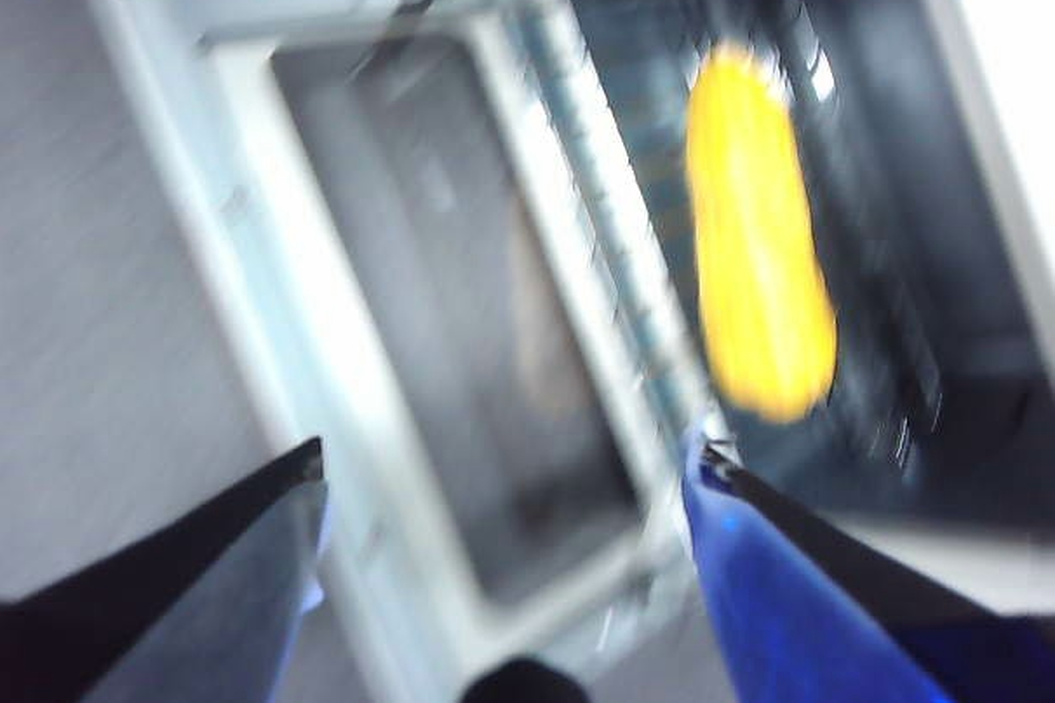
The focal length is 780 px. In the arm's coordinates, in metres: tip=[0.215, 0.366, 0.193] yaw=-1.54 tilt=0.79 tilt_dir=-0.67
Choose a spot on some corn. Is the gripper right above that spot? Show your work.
Corn: at (766, 314)
Spot straight below the gripper: (236, 460)
Error right in the image ≈ 0.152 m
Error up in the image ≈ 0.053 m
Image right, in the arm's axes = (cos(yaw), sin(yaw)) = (cos(-1.54), sin(-1.54)) = (0.031, -1.000)
Image up, in the arm's axes = (-sin(yaw), cos(yaw)) = (1.000, 0.031)
Move = error right · image right + error up · image up = 0.152 · (0.031, -1.000) + 0.053 · (1.000, 0.031) = (0.058, -0.150) m
Target = tip + move = (0.215, 0.366) + (0.058, -0.150) = (0.273, 0.216) m
Length of the move = √(0.058² + (-0.150)²) = 0.161 m
Lined up (within 0.02 m)? 0.161 ≥ 0.02, so no
